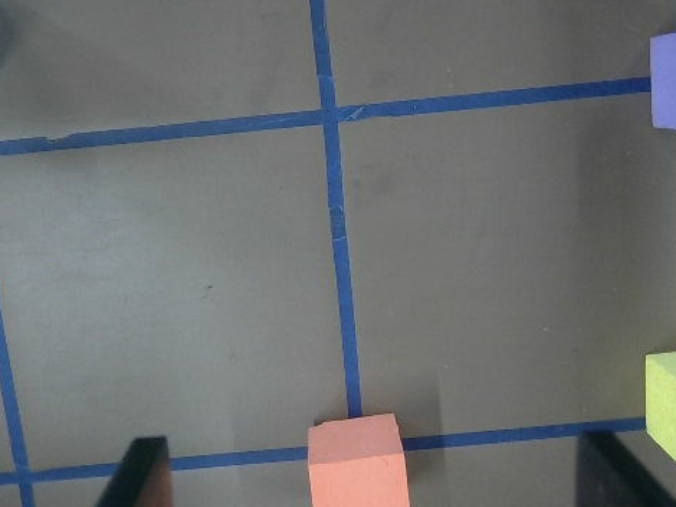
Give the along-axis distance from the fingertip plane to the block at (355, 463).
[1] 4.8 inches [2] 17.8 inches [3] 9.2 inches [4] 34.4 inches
3
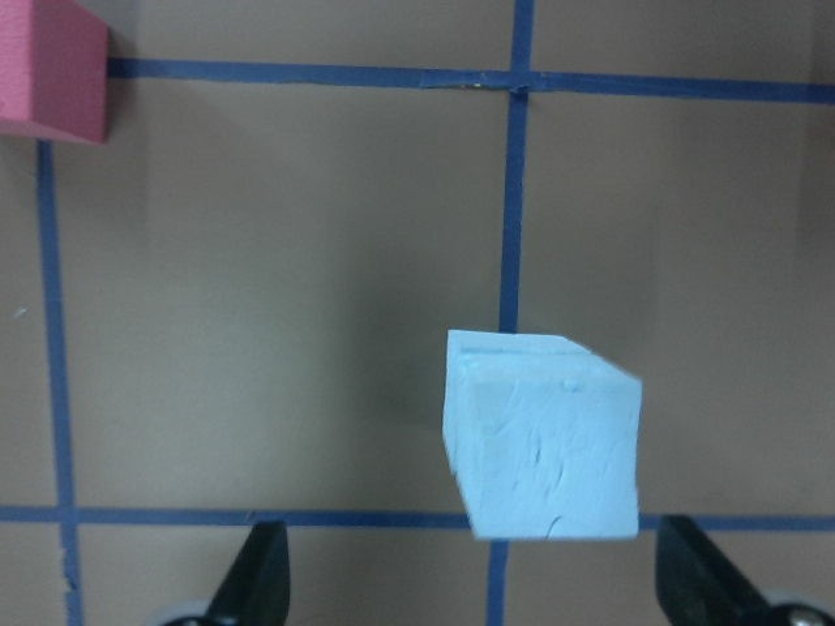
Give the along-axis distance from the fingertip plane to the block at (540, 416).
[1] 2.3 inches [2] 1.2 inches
1
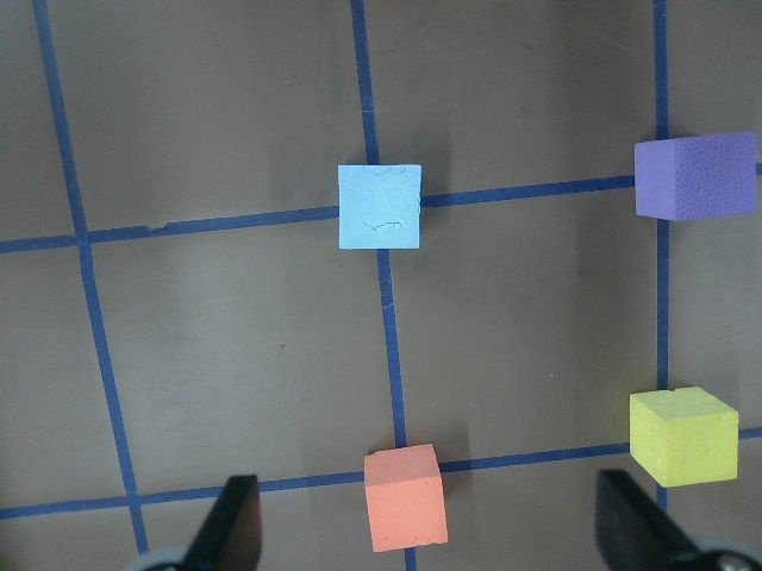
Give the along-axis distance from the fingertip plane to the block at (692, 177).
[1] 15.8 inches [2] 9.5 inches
2
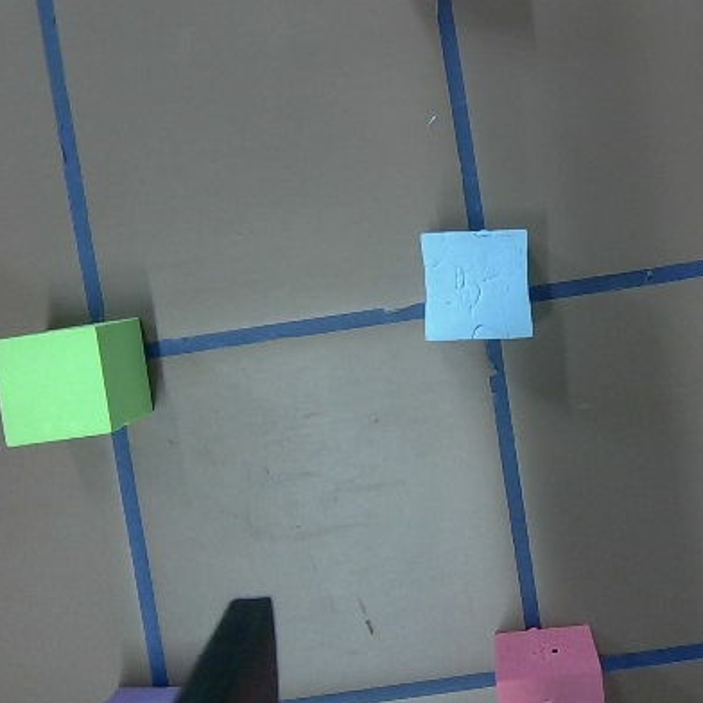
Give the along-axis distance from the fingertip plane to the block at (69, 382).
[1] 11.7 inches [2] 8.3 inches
1
